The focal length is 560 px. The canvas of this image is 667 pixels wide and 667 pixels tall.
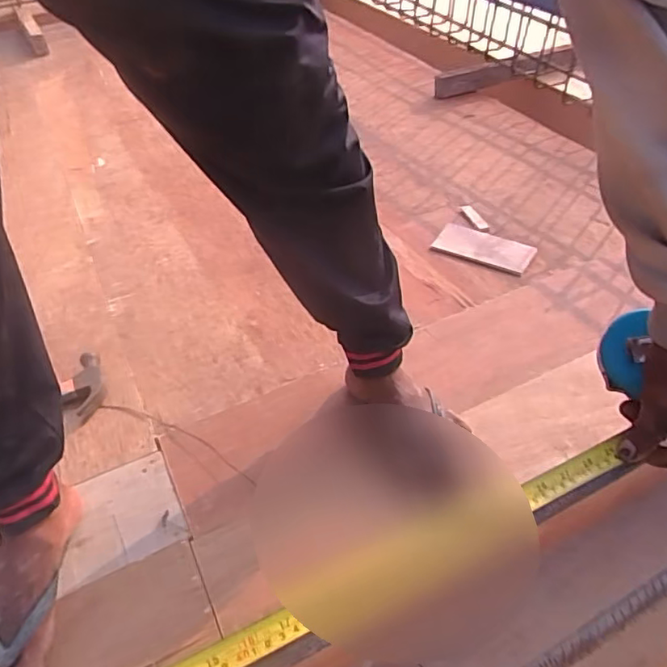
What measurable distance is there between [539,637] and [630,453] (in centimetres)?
44.7

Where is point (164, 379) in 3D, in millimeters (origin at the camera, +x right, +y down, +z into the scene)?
(-267, 72, 884)

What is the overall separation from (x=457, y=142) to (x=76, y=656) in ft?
4.300

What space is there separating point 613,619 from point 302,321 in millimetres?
670

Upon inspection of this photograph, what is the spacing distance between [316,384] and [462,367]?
8.99 inches

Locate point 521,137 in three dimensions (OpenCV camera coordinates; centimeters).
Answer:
(48.0, -50.1, 143.2)

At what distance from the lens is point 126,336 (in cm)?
96.6

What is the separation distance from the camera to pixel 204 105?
1.635 feet

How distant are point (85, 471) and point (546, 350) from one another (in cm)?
68.8

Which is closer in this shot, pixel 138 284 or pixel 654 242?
pixel 654 242

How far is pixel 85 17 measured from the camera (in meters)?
0.441

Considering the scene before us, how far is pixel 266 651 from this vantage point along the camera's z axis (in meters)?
0.364

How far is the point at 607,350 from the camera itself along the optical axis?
503 mm

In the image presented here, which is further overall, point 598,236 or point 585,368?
point 598,236

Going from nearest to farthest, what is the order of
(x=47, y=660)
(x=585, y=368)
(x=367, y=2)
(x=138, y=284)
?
(x=47, y=660), (x=585, y=368), (x=138, y=284), (x=367, y=2)

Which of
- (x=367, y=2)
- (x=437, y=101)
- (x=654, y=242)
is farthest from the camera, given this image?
(x=367, y=2)

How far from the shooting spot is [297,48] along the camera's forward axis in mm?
487

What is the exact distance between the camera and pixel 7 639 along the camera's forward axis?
1.829 ft

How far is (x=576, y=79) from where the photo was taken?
4.526 feet

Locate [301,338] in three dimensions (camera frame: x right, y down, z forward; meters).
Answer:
(-0.053, 0.009, 0.938)

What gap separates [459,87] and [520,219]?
662 millimetres

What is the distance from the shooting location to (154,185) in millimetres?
1368

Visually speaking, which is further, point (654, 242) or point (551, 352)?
point (551, 352)
